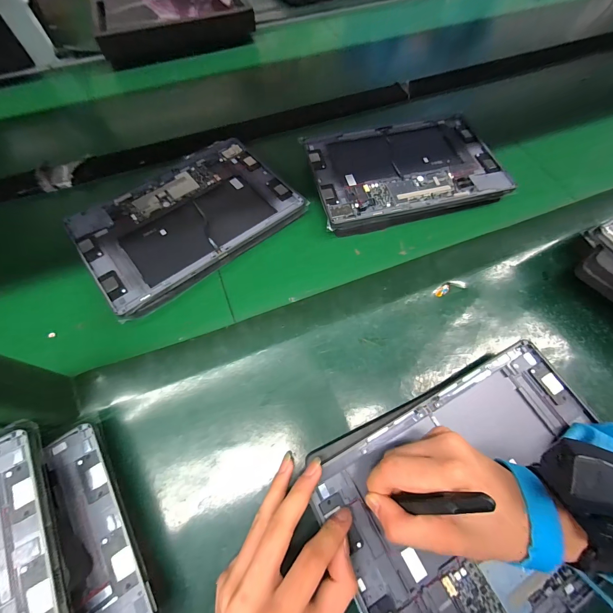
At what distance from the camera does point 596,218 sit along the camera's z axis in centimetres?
37.1

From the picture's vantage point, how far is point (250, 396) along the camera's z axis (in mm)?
285

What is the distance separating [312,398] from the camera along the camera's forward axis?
0.29 meters

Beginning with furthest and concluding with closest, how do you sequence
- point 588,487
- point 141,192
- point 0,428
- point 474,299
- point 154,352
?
point 141,192 > point 474,299 > point 154,352 > point 0,428 > point 588,487

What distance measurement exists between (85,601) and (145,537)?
46 mm

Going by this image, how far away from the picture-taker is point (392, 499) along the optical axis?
198 mm

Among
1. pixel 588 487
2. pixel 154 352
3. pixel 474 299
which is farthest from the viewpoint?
pixel 474 299

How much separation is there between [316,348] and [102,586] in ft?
0.81

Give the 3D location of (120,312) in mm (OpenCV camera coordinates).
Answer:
(-195, 6, 301)

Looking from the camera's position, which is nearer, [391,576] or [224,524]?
[391,576]

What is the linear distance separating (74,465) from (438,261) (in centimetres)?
42.1

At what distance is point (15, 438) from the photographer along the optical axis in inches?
8.63

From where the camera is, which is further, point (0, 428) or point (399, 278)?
point (399, 278)

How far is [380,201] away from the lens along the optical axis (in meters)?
0.37

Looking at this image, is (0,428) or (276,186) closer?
(0,428)

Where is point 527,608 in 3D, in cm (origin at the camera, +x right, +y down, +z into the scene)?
(16.1, 21.9, 20.8)

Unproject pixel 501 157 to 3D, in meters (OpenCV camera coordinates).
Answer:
(0.321, -0.246, 0.472)

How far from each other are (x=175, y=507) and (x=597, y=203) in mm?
618

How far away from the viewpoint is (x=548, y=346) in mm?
311

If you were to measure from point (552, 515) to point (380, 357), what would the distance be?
6.57 inches

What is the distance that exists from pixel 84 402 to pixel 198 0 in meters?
0.99

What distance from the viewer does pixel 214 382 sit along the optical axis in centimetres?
28.9

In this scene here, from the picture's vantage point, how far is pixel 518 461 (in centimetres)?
25.1
